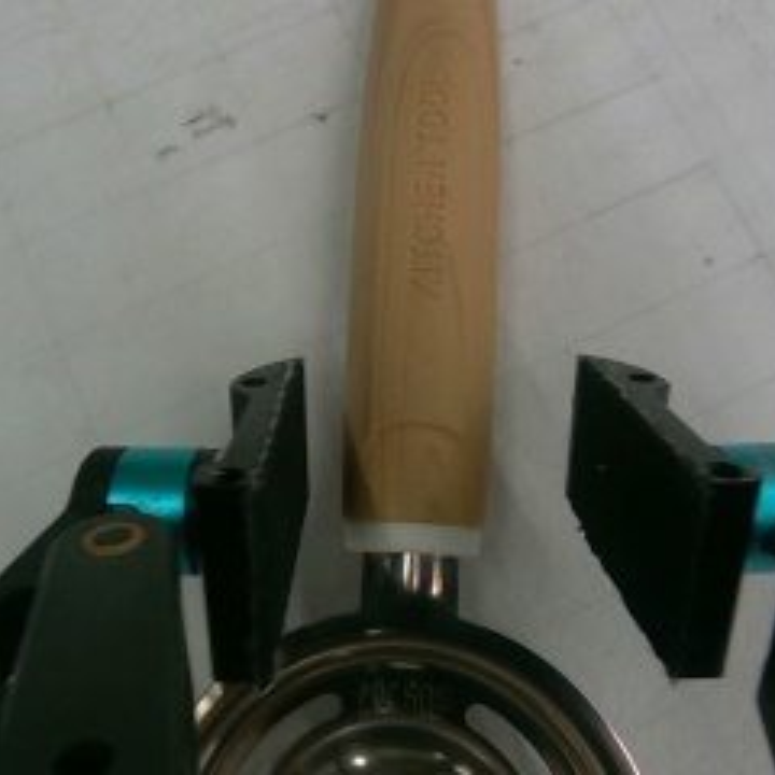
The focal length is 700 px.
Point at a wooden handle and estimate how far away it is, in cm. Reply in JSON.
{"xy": [427, 243], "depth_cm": 10.4}
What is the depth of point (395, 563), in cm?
9.9
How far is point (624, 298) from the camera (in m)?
0.12
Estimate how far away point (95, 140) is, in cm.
12.8
